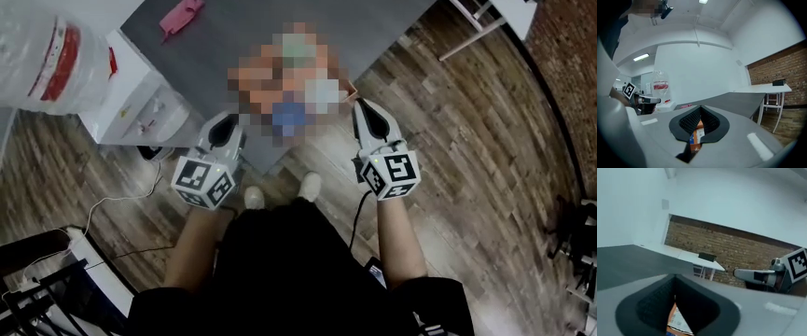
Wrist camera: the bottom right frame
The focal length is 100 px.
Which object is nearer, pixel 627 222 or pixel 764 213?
pixel 627 222

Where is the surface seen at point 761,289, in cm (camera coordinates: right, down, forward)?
(15.0, 9.7, 25.9)

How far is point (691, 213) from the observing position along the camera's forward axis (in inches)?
70.16

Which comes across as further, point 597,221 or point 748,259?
point 748,259

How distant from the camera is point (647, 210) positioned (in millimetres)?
1119

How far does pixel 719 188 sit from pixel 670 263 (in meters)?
1.714

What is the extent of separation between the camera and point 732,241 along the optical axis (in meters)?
2.080

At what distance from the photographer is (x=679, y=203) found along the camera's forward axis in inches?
67.80

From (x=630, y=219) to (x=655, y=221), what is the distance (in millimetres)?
704

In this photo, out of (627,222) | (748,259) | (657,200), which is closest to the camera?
(627,222)

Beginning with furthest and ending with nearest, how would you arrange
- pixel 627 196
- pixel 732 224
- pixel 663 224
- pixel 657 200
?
pixel 732 224, pixel 663 224, pixel 657 200, pixel 627 196

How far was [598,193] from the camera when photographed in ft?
1.188

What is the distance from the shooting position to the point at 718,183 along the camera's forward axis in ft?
5.770

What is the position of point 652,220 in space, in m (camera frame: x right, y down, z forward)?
(-0.753, -0.480, 1.387)

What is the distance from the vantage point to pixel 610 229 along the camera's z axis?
1.973 ft

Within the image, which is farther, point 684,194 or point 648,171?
point 684,194

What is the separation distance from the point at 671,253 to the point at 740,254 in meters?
1.432

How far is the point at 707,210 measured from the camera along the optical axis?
1810mm

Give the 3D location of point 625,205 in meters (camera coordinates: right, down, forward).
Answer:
(-0.680, -0.405, 0.681)

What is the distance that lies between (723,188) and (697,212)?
2.370 ft

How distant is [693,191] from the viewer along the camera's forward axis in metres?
1.717

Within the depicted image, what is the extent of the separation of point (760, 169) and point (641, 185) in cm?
259.1

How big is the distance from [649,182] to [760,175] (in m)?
2.373
